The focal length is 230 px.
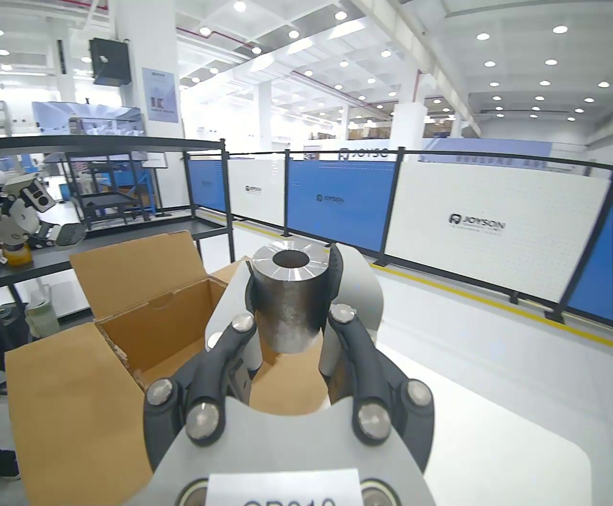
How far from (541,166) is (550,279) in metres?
0.875

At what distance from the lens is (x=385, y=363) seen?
0.077m

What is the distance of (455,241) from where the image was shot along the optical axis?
208.2cm

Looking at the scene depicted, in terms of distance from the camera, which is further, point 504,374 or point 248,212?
point 248,212

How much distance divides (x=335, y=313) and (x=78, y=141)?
2.728ft

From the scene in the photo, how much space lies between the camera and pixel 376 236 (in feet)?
8.289

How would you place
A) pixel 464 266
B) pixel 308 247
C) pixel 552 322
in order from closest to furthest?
pixel 308 247
pixel 552 322
pixel 464 266

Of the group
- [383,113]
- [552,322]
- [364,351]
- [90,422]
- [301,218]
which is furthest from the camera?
[383,113]

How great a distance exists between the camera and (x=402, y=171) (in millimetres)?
2226

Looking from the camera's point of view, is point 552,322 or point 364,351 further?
point 552,322

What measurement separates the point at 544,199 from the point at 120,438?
2.494 meters

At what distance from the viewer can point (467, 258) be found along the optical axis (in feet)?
6.722

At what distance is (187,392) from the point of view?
0.067 m

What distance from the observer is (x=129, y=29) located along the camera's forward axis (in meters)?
2.410

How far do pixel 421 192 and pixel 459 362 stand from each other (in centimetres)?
150.6

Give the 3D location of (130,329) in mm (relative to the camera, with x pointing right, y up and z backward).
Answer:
(-317, -145, -422)

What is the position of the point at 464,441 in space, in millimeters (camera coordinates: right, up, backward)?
(266, -307, -352)

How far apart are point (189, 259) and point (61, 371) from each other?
0.289m

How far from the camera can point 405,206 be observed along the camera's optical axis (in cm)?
228.5

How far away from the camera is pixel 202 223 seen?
1.018m

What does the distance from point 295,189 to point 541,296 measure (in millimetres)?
2683

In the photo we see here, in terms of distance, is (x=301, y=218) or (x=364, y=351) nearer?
(x=364, y=351)

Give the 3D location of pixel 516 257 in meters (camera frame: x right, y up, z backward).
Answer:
(1.774, -0.046, -1.808)
